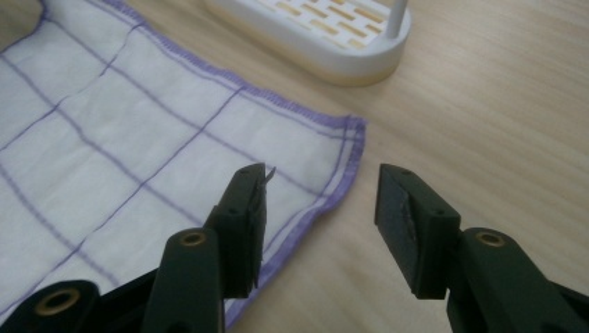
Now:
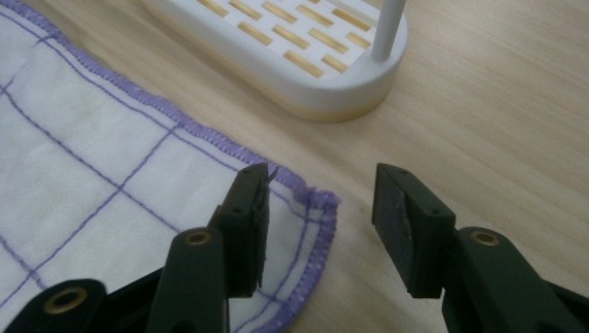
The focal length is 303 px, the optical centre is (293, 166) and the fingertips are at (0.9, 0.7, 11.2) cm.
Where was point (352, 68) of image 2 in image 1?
[370, 46]
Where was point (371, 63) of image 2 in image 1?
[385, 39]
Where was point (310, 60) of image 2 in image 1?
[339, 42]
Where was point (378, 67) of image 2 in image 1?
[390, 42]
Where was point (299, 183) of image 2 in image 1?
[336, 120]
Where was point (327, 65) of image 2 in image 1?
[351, 45]
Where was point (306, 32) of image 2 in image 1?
[335, 24]
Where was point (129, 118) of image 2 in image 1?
[204, 84]
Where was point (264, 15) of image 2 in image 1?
[303, 13]
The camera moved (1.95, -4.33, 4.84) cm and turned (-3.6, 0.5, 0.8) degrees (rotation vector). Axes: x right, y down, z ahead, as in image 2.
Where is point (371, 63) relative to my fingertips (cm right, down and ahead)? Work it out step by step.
In image 1: (385, 39)
Lens distortion: small
Corrected for the turn = (385, 39) rotated by (3.6, -0.5, -0.8) degrees = (383, 15)
Shift in y = 15 − 63 = -48 px
Pixels from centre = 15 − 166 = -151 px
Depth = (focal length × move down − pixels from centre × move ahead) / shift = (303 × (-4.33) − (-151) × 4.84) / (-48) = (-1311.99 − (-730.84)) / (-48) = -581.15 / (-48) = 12.1 cm
Right of the camera = (x − centre x) × depth / focal length = (371 − 293) × 12.1 / 303 = 3.1 cm
Down from the camera = (y − centre y) × depth / focal length = (63 − 166) × 12.1 / 303 = -4.1 cm
From the fingertips = (right, down, depth) − fingertips = (3.1, -4.1, 12.1) − (0.9, 0.7, 11.2) = (2.2, -4.8, 0.9) cm
If I closed now, would that point be between the fingertips? no
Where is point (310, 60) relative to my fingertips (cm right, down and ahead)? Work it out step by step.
In image 1: (339, 42)
Lens distortion: small
Corrected for the turn = (339, 42) rotated by (3.6, -0.5, -0.8) degrees = (336, 19)
Shift in y = 19 − 60 = -41 px
Pixels from centre = 19 − 166 = -147 px
Depth = (focal length × move down − pixels from centre × move ahead) / shift = (303 × (-4.33) − (-147) × 4.84) / (-41) = (-1311.99 − (-711.48)) / (-41) = -600.51 / (-41) = 14.6 cm
Right of the camera = (x − centre x) × depth / focal length = (310 − 293) × 14.6 / 303 = 0.8 cm
Down from the camera = (y − centre y) × depth / focal length = (60 − 166) × 14.6 / 303 = -5.1 cm
From the fingertips = (right, down, depth) − fingertips = (0.8, -5.1, 14.6) − (0.9, 0.7, 11.2) = (-0.1, -5.8, 3.4) cm
If I closed now, would that point be between the fingertips? no
